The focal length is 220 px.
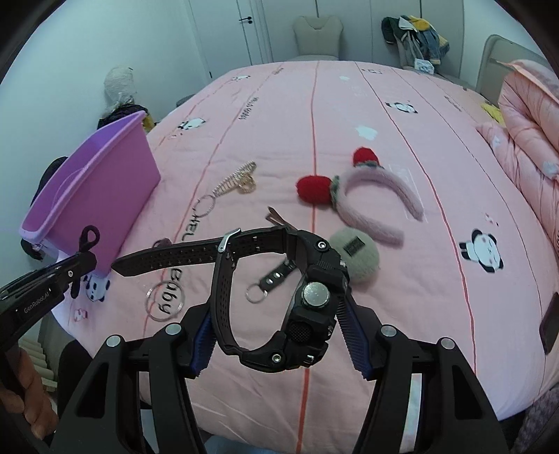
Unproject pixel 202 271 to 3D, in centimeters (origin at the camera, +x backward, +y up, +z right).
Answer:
(-31.8, -5.2, -12.3)

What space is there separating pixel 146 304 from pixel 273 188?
310mm

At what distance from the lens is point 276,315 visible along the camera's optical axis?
0.267 meters

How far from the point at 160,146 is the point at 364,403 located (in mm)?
809

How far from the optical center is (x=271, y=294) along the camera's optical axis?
28.5cm

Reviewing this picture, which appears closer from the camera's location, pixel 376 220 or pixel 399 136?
pixel 376 220

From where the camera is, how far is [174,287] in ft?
1.008

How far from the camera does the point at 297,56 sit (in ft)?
5.124

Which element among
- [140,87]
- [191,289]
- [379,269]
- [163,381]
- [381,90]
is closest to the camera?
[163,381]

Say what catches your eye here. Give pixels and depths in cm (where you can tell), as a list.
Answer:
- large silver bangle (164, 302)
- black wristwatch (307, 300): 7.5 cm

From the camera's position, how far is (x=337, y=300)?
0.080 meters

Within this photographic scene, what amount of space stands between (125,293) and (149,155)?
1.031 feet

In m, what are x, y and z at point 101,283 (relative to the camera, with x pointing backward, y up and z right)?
(-0.311, -0.091, -0.361)

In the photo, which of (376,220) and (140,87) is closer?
(376,220)

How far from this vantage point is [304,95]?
67.1 cm

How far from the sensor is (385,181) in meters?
0.362

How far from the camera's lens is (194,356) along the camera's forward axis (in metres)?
0.065

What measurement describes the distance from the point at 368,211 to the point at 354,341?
301 millimetres
